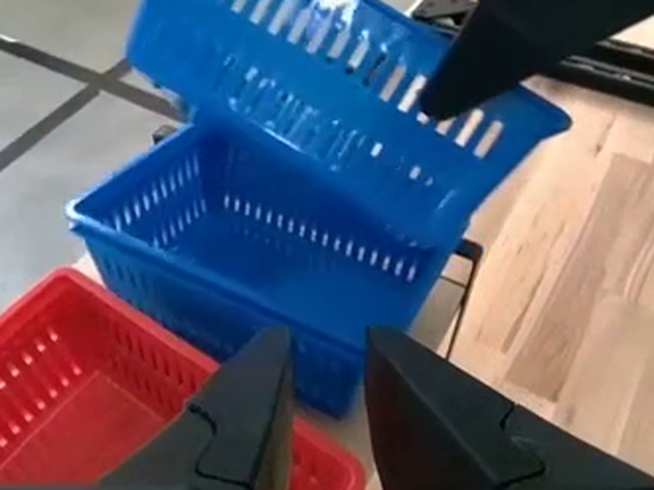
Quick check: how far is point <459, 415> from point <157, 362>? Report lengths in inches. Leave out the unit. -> 8.0
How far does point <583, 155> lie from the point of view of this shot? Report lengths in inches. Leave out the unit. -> 25.0
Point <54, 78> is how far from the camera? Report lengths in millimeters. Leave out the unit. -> 2134
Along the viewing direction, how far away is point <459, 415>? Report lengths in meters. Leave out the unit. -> 0.073
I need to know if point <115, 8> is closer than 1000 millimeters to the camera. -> no
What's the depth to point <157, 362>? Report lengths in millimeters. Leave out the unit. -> 257
